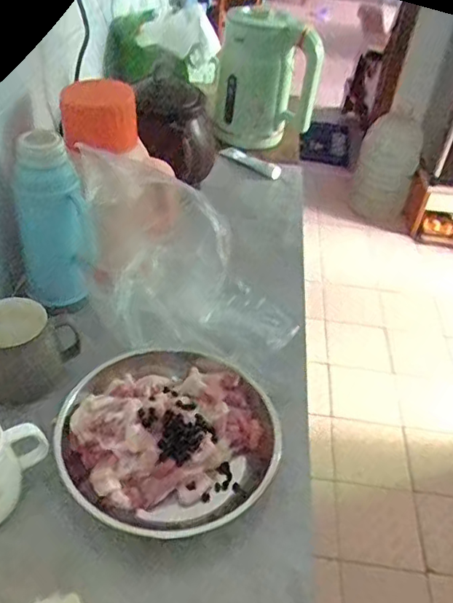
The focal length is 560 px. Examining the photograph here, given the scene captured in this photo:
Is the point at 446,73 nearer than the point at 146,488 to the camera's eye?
No

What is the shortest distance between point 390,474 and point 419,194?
1.220 m

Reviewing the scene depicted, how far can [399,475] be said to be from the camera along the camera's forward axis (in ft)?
4.826

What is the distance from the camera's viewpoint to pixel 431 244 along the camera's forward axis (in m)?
2.268

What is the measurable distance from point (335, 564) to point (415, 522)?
239mm

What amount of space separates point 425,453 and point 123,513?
1179mm

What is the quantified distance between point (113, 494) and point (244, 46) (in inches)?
31.59

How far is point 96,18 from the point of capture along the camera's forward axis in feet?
3.214

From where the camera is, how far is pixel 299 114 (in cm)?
115.1

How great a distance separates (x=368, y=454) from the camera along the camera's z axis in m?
1.507

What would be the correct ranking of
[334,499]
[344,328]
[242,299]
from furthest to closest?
1. [344,328]
2. [334,499]
3. [242,299]

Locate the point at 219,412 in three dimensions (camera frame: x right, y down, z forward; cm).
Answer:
(-0.8, 11.9, 61.1)

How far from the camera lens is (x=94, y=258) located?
68.1 centimetres

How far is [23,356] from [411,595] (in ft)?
3.567

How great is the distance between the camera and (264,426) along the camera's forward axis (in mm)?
616

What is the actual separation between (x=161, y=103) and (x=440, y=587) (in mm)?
1198

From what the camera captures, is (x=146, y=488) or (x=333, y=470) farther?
(x=333, y=470)

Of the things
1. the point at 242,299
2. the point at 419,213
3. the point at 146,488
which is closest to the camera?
the point at 146,488

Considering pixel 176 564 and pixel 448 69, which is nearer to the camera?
pixel 176 564

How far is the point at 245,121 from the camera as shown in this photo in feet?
3.647

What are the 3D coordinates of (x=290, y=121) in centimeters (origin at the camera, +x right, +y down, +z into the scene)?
(13.3, -37.6, 117.3)

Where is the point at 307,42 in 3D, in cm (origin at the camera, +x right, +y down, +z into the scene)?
(14.8, -47.3, 102.0)

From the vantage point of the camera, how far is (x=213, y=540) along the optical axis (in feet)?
1.740
